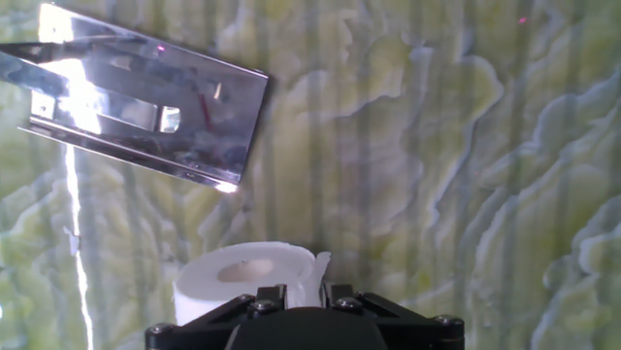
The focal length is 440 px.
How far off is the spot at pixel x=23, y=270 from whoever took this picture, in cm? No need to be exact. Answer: Maybe 40 cm.
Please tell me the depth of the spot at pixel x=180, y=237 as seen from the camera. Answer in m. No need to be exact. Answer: I'd estimate 0.38 m.
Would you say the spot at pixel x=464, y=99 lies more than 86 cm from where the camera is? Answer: no
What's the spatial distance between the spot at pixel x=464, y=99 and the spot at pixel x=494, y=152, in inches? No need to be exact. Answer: Estimated: 2 in.
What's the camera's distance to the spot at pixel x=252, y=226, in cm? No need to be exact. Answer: That's 38 cm.
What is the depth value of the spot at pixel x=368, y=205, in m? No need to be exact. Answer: Approximately 0.37 m.
